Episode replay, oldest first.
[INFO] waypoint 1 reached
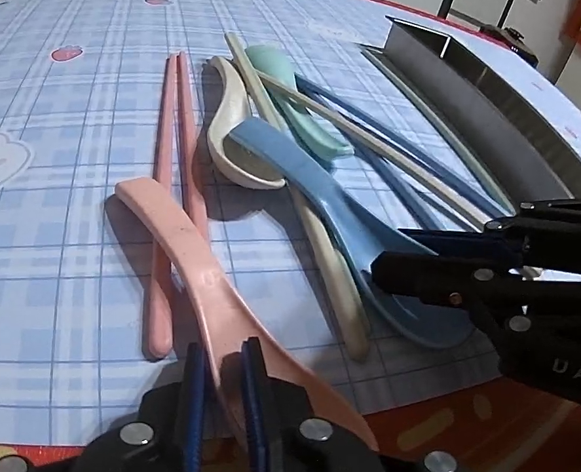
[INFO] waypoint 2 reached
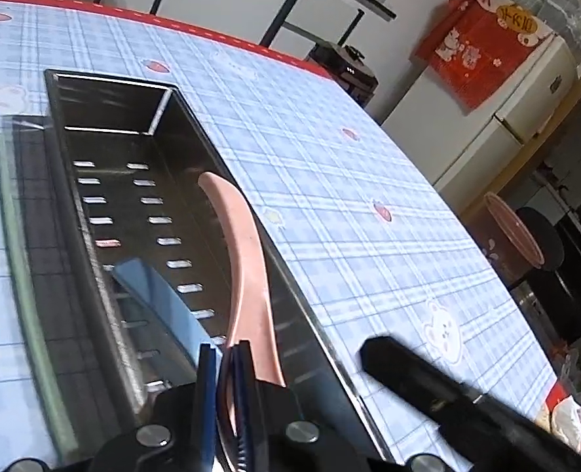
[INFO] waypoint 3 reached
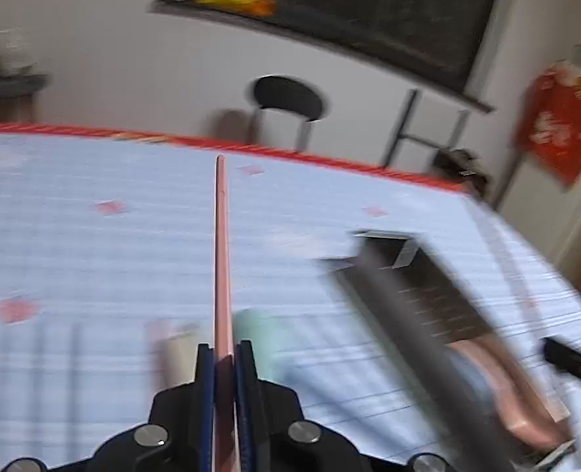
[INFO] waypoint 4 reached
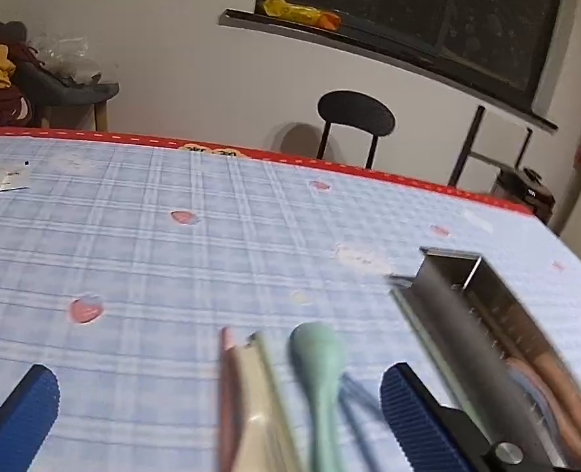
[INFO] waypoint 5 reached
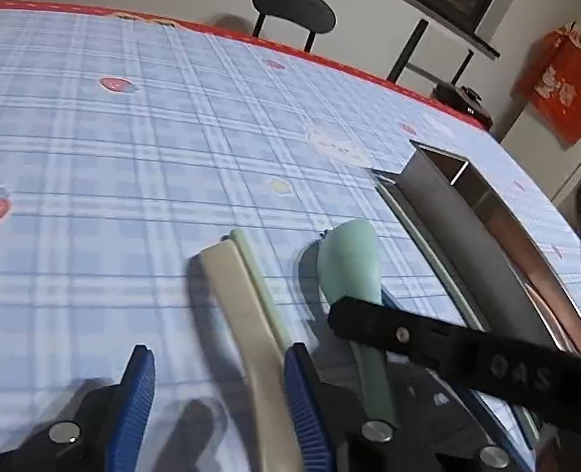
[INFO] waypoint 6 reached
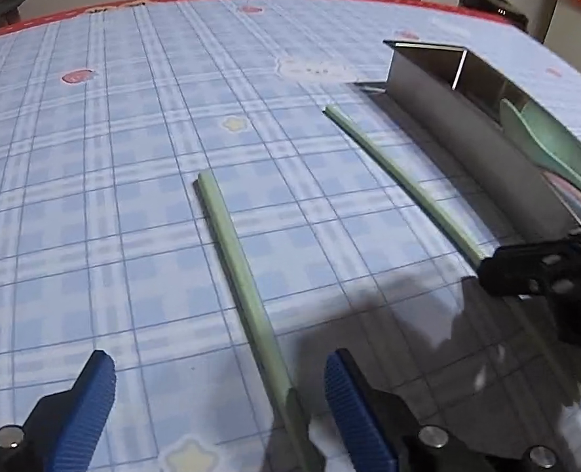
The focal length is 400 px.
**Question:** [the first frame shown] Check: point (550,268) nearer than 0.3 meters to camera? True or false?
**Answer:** True

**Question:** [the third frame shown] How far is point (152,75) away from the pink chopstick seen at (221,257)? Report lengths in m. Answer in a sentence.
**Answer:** Going straight from point (152,75) to the pink chopstick seen at (221,257) covers 1.184 meters.

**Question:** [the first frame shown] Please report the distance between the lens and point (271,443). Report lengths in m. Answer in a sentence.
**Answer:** The camera's distance to point (271,443) comes out to 0.073 meters.

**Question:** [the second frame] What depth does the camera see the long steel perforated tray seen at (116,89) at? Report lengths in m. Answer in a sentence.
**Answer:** The camera depth at the long steel perforated tray seen at (116,89) is 0.234 meters.

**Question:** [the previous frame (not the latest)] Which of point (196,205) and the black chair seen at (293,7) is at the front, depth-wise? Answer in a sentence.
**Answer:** Looking at point (196,205) and the black chair seen at (293,7), what sits nearer the lens is point (196,205).

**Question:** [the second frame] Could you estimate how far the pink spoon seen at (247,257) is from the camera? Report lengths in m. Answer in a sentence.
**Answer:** Relative to the camera, the pink spoon seen at (247,257) sits at a depth of 0.142 meters.

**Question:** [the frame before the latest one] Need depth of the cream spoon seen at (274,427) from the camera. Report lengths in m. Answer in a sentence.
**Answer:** The cream spoon seen at (274,427) appears at a camera distance of 0.136 meters.

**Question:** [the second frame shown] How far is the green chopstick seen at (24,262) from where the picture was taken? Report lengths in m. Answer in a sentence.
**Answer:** The green chopstick seen at (24,262) has a depth from the camera of 0.154 meters.

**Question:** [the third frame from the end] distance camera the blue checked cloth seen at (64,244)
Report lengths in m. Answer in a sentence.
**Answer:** The camera is separated from the blue checked cloth seen at (64,244) by 0.308 meters.

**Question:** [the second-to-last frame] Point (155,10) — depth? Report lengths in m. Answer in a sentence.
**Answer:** Point (155,10) has a depth from the camera of 1.025 meters.

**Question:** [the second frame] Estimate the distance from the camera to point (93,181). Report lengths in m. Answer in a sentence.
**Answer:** Point (93,181) is at a depth of 0.215 meters.

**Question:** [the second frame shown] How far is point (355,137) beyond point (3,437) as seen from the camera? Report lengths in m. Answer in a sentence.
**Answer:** Point (355,137) is more remote from the camera than point (3,437) by 0.423 meters.

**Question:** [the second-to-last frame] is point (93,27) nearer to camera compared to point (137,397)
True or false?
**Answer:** False

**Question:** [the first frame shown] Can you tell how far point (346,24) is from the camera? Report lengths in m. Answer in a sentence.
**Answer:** The distance between the lens and point (346,24) is 0.437 meters.

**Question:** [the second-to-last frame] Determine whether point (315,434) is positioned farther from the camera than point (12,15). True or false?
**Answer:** False

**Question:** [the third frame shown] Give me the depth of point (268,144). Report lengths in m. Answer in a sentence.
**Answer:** The photo places point (268,144) at a depth of 1.395 meters.

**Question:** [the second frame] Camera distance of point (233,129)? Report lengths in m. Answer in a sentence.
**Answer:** Point (233,129) has a depth from the camera of 0.354 meters.

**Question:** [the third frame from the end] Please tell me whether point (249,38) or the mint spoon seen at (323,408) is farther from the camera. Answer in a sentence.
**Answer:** Ranking point (249,38) and the mint spoon seen at (323,408) by depth, the farther comes out as point (249,38).

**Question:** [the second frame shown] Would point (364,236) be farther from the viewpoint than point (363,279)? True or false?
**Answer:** True

